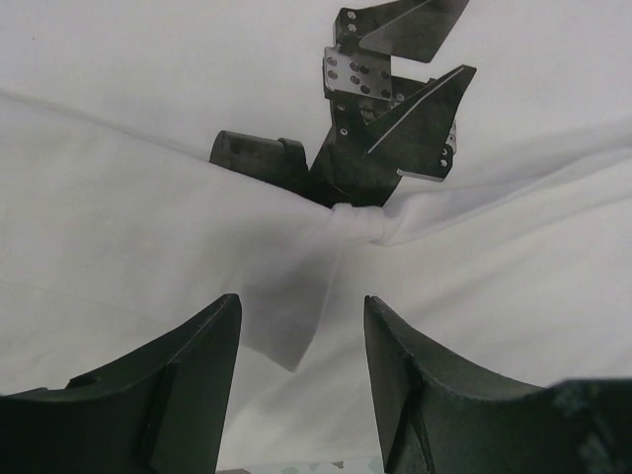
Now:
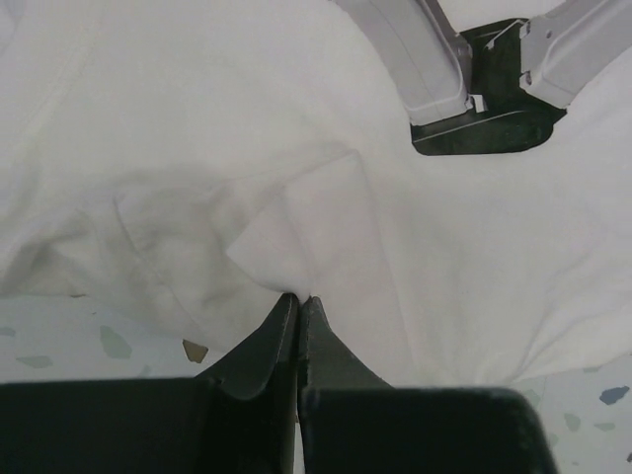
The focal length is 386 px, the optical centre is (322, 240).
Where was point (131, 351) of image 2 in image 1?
out of view
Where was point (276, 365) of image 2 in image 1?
on the gripper
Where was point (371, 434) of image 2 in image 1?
on the gripper
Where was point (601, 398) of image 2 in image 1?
out of view
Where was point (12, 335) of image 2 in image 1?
out of view
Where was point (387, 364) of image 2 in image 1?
out of view
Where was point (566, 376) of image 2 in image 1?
out of view
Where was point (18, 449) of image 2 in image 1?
on the gripper
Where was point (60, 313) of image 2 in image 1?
out of view
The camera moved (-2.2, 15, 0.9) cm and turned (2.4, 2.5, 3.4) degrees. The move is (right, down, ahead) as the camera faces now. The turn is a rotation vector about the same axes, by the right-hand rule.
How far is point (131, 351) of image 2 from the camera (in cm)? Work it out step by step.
Match in image 1: out of view, so can't triangulate
Depth ≈ 18.4 cm
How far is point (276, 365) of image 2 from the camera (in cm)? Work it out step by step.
Match in image 1: it moves with the camera, so can't triangulate
Depth ≈ 8.2 cm
